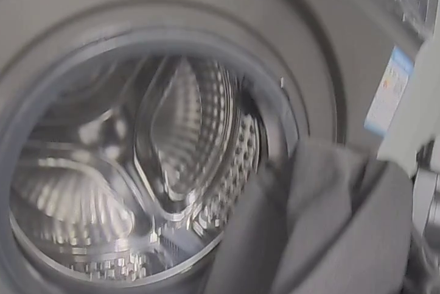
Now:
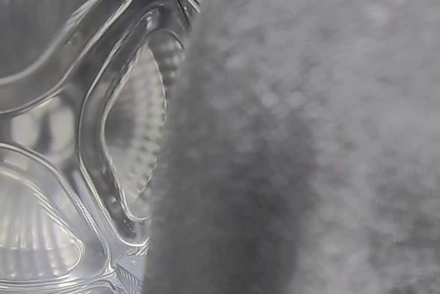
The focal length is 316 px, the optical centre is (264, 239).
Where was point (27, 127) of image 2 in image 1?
[90, 130]
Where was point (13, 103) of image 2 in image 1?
[80, 115]
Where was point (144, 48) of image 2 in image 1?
[183, 65]
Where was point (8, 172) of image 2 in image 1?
[75, 165]
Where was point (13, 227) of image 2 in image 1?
[81, 207]
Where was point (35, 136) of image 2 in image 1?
[96, 136]
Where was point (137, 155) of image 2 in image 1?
[177, 147]
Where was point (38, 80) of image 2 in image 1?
[99, 96]
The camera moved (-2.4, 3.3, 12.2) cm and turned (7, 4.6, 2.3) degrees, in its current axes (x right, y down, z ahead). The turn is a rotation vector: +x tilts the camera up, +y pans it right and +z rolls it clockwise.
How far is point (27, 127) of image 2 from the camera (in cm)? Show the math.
Same point in image 1: (90, 130)
Lens distortion: too large to triangulate
Depth ≈ 31.9 cm
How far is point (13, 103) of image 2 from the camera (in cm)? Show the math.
Same point in image 1: (80, 115)
Lens distortion: too large to triangulate
Depth ≈ 29.5 cm
